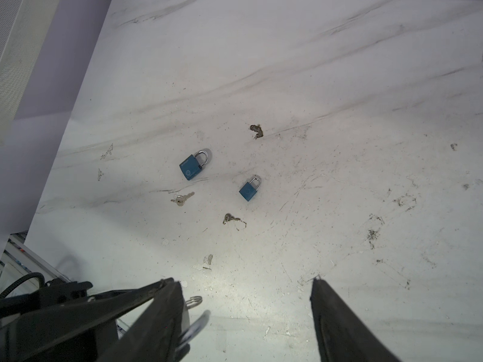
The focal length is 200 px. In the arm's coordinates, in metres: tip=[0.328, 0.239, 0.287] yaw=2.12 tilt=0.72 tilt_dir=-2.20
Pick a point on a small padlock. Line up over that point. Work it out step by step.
Small padlock: pixel (248, 190)
Where the gripper would land: (291, 236)
Error right in the image ≈ -0.071 m
Error up in the image ≈ 0.075 m
Image right, in the arm's axes = (cos(yaw), sin(yaw)) = (cos(2.12), sin(2.12)) = (-0.522, 0.853)
Image up, in the arm's axes = (-sin(yaw), cos(yaw)) = (-0.853, -0.522)
Move = error right · image right + error up · image up = -0.071 · (-0.522, 0.853) + 0.075 · (-0.853, -0.522) = (-0.027, -0.100) m
Goal = tip + move = (0.328, 0.239) + (-0.027, -0.100) = (0.301, 0.139) m
Distance to move = √((-0.027)² + (-0.100)²) = 0.104 m
Already lined up (within 0.02 m)? 0.104 ≥ 0.02, so no
